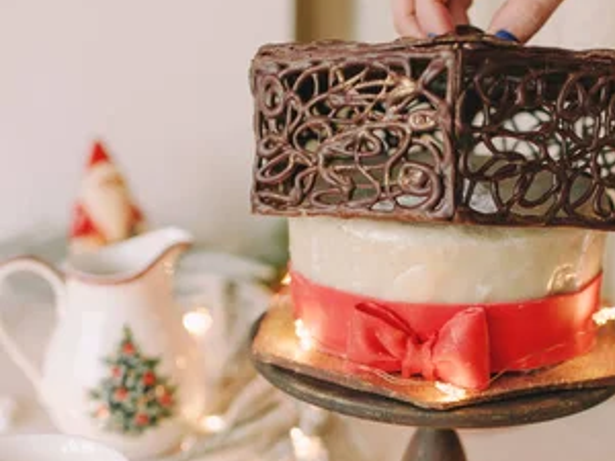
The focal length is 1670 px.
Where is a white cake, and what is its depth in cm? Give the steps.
Position in the image: (441, 259)
Opposite edges: (294, 255), (597, 267)
Apparent size = √((597 − 294)² + (267 − 255)²) = 303 px
Physical size ≈ 15.1 cm
Distance from the camera = focal length × physical size / apparent size = 1670 × 15.1 / 303 = 83.2 cm
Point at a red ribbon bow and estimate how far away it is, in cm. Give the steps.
Position in the image: (423, 353)
Opposite edges: (349, 332), (488, 357)
Apparent size = √((488 − 349)² + (357 − 332)²) = 141 px
Physical size ≈ 7.1 cm
Distance from the camera = focal length × physical size / apparent size = 1670 × 7.1 / 141 = 84.1 cm
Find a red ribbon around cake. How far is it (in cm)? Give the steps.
Position in the image: (447, 332)
Opposite edges: (304, 324), (591, 337)
Apparent size = √((591 − 304)² + (337 − 324)²) = 287 px
Physical size ≈ 14.4 cm
Distance from the camera = focal length × physical size / apparent size = 1670 × 14.4 / 287 = 83.8 cm
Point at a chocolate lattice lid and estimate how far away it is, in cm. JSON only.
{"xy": [464, 134], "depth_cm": 77.2}
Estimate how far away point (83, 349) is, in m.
1.039
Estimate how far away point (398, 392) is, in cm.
81.8
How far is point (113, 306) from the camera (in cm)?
103.0
